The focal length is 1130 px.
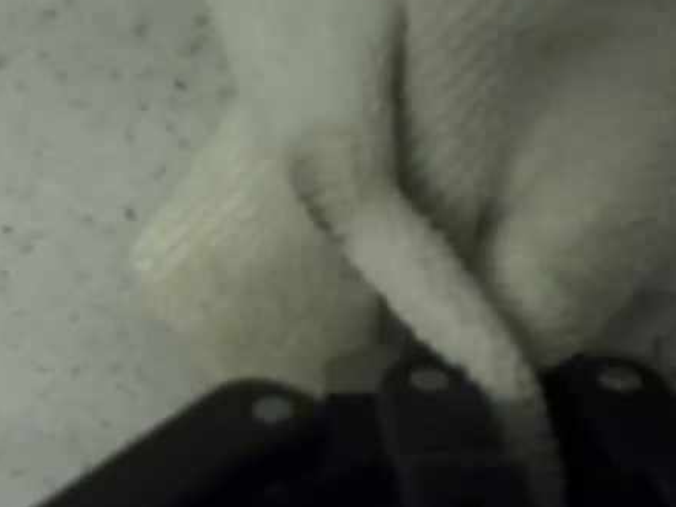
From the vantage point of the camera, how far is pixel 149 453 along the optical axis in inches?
4.43

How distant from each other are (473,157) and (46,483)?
4.52 inches

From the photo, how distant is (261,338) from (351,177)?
0.113 ft

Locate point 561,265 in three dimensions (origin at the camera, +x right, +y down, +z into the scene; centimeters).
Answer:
(2.8, 0.1, 14.3)

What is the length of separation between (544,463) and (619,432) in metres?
0.017

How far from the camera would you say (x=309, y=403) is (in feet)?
0.402

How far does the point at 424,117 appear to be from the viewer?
0.139 m

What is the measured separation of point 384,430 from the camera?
0.398 feet

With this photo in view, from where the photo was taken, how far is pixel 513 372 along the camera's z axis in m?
0.135

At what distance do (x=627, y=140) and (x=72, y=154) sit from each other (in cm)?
8.1

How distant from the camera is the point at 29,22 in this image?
155 millimetres

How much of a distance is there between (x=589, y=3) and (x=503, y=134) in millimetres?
19

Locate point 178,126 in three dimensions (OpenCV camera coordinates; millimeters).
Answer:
(-24, -19, 168)

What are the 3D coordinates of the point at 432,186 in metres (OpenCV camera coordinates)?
(0.012, -0.009, 0.143)

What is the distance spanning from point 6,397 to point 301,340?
6.6 centimetres

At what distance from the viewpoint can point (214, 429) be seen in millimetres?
117

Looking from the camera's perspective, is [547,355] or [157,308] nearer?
[547,355]

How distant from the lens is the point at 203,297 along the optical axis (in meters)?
0.159

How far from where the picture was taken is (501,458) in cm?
11.0

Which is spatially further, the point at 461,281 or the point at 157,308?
the point at 157,308
